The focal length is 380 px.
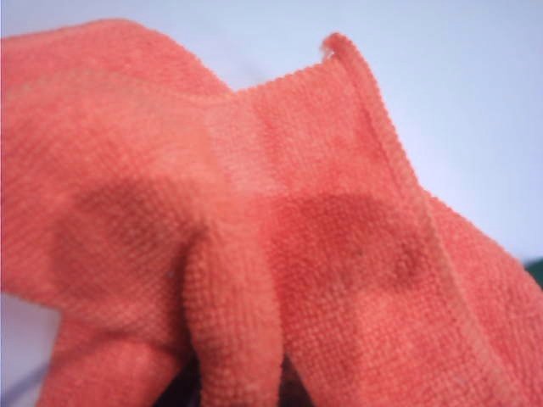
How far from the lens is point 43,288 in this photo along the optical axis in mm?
91

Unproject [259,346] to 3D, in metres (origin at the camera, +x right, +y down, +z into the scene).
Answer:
(-0.004, 0.031, 0.082)

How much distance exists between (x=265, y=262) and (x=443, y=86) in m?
0.106

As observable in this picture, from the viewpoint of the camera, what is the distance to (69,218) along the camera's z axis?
88mm

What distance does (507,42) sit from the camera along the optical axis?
16.3cm

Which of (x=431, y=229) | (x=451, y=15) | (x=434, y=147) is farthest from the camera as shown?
(x=451, y=15)

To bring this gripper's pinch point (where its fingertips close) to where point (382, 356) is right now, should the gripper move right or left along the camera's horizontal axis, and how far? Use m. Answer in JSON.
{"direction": "right", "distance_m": 0.035}

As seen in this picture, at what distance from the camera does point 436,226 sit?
4.04 inches

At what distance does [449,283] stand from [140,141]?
83 millimetres

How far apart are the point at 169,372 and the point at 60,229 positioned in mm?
43

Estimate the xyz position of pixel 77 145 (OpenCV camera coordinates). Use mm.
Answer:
(-44, -13, 86)

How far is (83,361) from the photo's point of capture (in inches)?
3.93

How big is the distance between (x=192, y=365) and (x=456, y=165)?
0.111 meters

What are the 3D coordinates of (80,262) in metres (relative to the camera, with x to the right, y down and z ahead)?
(-0.046, 0.014, 0.090)

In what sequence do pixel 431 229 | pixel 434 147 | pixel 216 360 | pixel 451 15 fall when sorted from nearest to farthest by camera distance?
1. pixel 216 360
2. pixel 431 229
3. pixel 434 147
4. pixel 451 15

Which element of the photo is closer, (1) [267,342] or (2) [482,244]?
(1) [267,342]

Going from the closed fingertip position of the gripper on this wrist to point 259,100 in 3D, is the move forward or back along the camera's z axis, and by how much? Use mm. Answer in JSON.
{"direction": "forward", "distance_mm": 21}

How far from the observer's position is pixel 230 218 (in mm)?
94

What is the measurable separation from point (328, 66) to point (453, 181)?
61 mm

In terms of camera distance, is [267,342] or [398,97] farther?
[398,97]

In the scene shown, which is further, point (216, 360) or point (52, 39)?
point (52, 39)

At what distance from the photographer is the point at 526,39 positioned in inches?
6.47

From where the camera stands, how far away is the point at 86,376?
3.88 inches

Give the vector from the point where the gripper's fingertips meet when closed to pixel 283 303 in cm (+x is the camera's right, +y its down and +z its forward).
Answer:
(1.1, -1.1, 0.2)

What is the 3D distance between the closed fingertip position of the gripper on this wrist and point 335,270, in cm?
3.2

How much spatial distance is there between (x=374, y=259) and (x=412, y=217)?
15 millimetres

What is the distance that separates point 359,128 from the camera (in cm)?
11.4
